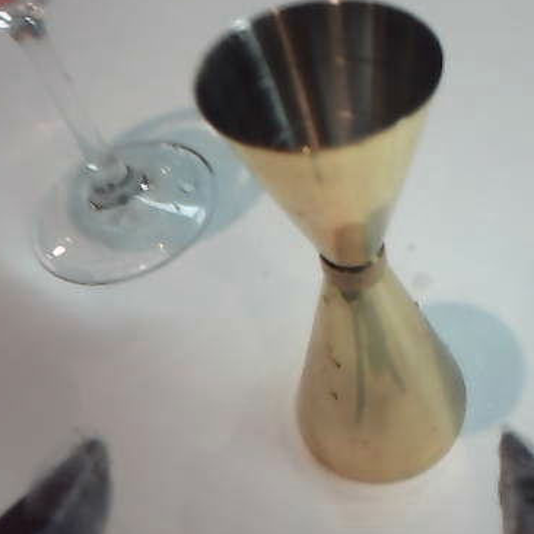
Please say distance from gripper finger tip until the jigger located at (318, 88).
Around 6.5 centimeters.

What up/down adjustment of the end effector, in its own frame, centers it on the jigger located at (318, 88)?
3.1 centimeters up.

